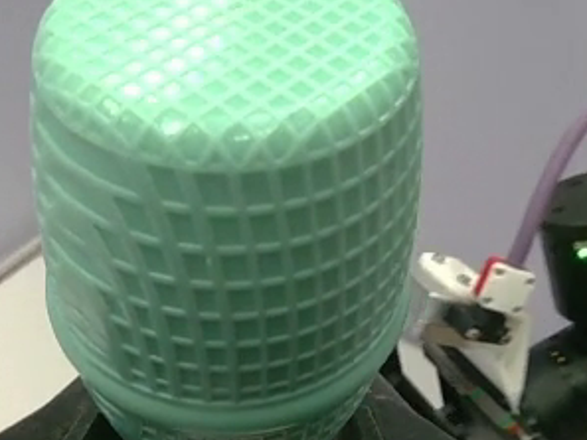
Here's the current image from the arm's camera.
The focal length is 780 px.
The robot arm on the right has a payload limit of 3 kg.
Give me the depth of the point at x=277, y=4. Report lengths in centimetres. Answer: about 7.3 cm
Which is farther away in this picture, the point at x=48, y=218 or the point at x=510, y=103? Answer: the point at x=510, y=103
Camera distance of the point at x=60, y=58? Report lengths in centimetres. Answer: about 6.7 cm
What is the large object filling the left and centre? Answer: It is an upside-down plastic basket with a grid pattern.
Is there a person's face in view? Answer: No, there isn't.
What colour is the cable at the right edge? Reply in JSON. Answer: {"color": "purple"}
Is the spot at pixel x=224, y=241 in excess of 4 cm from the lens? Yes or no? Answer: yes
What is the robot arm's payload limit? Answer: The robot arm's payload limit is 3 kg.
